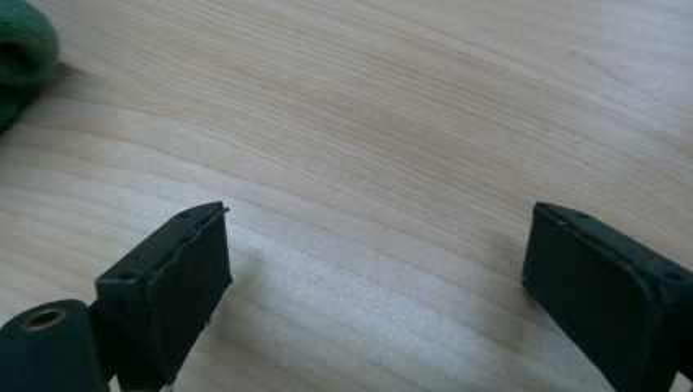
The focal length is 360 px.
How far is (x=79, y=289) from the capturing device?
0.338ft

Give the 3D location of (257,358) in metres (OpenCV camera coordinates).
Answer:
(-0.024, 0.044, 0.095)

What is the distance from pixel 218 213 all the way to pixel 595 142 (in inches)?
5.00

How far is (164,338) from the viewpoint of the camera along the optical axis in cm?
6.2

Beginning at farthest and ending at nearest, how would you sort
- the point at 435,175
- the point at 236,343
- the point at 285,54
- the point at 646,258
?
the point at 285,54 > the point at 435,175 > the point at 236,343 > the point at 646,258

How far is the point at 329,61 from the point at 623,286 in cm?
11.9

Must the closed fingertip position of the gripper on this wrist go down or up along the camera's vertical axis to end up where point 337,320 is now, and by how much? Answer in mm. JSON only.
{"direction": "down", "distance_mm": 29}

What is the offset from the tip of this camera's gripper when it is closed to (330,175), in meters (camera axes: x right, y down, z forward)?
(-0.014, -0.013, 0.007)

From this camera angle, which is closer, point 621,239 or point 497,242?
point 621,239

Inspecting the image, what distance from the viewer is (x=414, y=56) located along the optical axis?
14.2 cm

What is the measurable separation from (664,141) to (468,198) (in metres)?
0.076

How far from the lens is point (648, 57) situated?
0.462 feet

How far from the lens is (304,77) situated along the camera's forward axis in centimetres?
13.8

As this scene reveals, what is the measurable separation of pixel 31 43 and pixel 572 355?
7.51 inches

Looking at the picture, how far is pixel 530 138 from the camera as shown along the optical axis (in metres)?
0.125

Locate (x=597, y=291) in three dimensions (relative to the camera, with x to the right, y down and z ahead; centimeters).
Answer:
(4.8, 1.8, 6.7)

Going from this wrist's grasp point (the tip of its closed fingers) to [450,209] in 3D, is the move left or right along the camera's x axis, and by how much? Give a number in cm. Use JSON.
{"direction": "right", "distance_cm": 2.5}

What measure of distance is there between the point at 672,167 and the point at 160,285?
157 millimetres

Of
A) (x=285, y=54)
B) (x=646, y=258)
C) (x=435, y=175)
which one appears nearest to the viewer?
(x=646, y=258)

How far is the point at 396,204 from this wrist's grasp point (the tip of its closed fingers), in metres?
0.009

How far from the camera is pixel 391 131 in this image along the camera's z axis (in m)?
0.127

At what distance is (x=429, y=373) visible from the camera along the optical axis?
9.4 centimetres

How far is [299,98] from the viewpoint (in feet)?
0.436

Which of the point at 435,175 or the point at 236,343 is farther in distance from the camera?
the point at 435,175

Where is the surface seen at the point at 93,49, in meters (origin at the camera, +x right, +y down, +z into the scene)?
(-0.104, -0.060, 0.145)

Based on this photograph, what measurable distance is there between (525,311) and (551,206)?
36 mm

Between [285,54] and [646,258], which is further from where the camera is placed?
[285,54]
